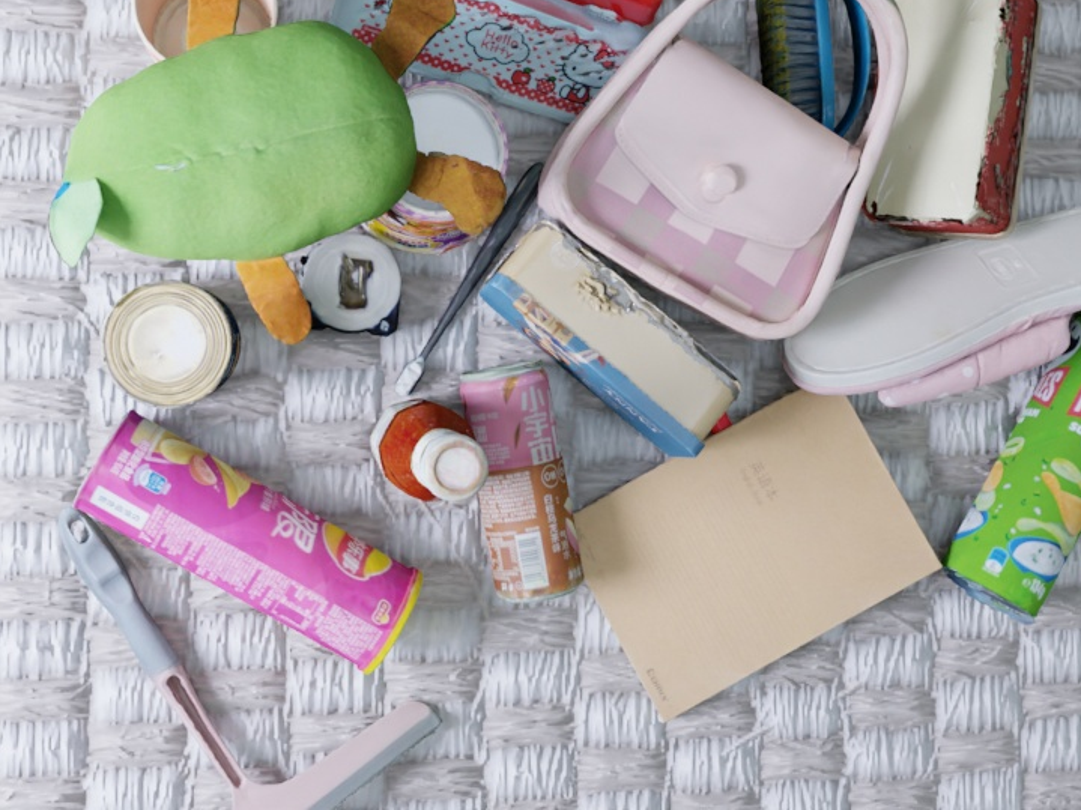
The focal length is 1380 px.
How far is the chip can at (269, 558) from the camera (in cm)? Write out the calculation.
Edge pixels: (98, 457), (404, 627)
True span parallel to the image plane ≈ 21.6 cm
Apparent span = √((404 − 98)² + (627 − 457)²) = 350 px
Depth = focal length × true span / apparent span = 1380 × 21.6 / 350 = 85.2 cm
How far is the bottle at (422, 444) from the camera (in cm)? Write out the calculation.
Edge pixels: (372, 451), (484, 451)
True span parallel to the image plane ≈ 6.5 cm
Apparent span = 484 − 372 = 112 px
Depth = focal length × true span / apparent span = 1380 × 6.5 / 112 = 80.1 cm
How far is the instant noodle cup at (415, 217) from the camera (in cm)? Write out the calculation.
Edge pixels: (468, 87), (418, 253)
True span parallel to the image plane ≈ 10.9 cm
Apparent span = √((468 − 418)² + (253 − 87)²) = 173 px
Depth = focal length × true span / apparent span = 1380 × 10.9 / 173 = 86.9 cm
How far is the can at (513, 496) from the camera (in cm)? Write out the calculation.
Edge pixels: (503, 366), (539, 599)
True span parallel to the image plane ≈ 15.1 cm
Apparent span = √((539 − 503)² + (599 − 366)²) = 236 px
Depth = focal length × true span / apparent span = 1380 × 15.1 / 236 = 88.3 cm
